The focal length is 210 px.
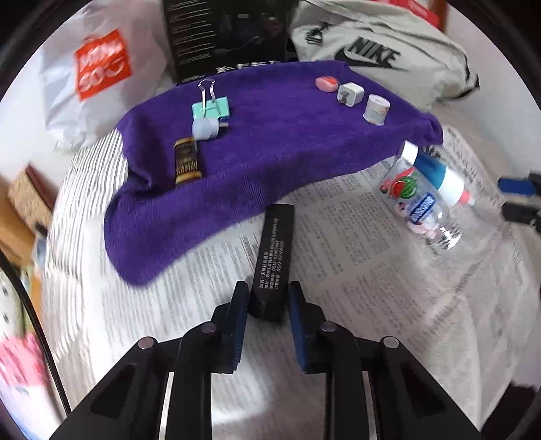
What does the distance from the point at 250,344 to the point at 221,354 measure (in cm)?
4.7

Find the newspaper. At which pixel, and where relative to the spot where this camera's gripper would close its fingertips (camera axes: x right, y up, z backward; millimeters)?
(355, 271), offset (59, 11, 1)

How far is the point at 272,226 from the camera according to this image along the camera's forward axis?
0.138 meters

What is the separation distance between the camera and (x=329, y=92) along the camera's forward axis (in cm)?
24.4

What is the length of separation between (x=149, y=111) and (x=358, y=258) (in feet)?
0.926

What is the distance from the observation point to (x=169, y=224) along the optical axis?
0.120 metres

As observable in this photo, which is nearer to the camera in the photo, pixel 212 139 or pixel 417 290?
pixel 417 290

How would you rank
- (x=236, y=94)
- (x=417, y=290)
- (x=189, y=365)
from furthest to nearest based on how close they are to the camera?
1. (x=236, y=94)
2. (x=417, y=290)
3. (x=189, y=365)

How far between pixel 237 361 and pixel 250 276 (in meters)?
0.064

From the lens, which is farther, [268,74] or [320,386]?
[268,74]

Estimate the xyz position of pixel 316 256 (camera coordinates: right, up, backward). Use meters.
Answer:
(0.033, -0.014, -0.136)

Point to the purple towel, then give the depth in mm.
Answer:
(271, 135), 189 mm

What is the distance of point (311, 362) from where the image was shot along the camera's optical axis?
0.063 metres

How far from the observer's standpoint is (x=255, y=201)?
14.2 cm

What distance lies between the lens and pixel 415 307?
0.365 ft

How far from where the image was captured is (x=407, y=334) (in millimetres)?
102

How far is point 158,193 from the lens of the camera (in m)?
0.138

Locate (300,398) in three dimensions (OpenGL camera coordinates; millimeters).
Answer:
(19, -94, -91)

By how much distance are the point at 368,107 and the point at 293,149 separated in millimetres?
157
